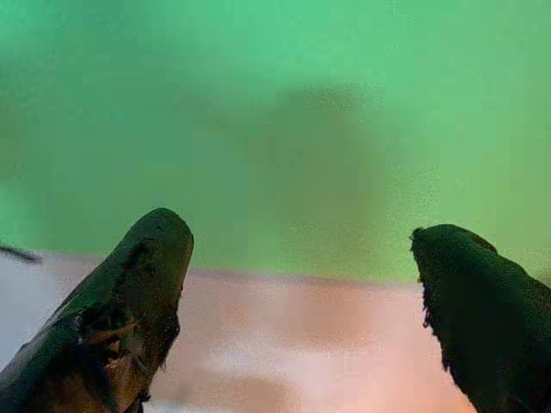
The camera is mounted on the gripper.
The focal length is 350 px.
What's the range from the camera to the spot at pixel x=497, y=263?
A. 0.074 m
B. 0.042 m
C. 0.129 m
A. 0.074 m
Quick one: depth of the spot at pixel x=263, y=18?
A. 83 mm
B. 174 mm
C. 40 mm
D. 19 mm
B. 174 mm
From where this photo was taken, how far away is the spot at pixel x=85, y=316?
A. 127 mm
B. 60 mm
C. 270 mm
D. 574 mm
B. 60 mm
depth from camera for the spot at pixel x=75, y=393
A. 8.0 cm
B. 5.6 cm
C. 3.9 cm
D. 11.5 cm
B. 5.6 cm
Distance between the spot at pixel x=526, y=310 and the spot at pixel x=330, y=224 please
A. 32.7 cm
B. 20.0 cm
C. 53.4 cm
B. 20.0 cm
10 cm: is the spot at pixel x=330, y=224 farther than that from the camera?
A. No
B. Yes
B. Yes
